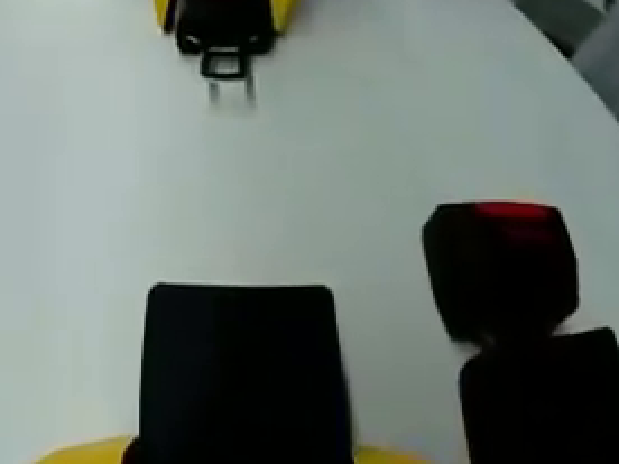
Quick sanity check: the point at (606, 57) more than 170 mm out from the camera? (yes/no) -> Yes
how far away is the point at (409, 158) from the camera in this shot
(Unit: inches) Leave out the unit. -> 8.0
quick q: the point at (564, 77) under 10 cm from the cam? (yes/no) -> No
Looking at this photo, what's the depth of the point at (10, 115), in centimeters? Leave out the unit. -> 19.0
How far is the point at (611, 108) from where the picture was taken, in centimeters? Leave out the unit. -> 28.3
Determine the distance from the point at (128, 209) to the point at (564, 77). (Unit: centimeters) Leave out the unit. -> 28.4
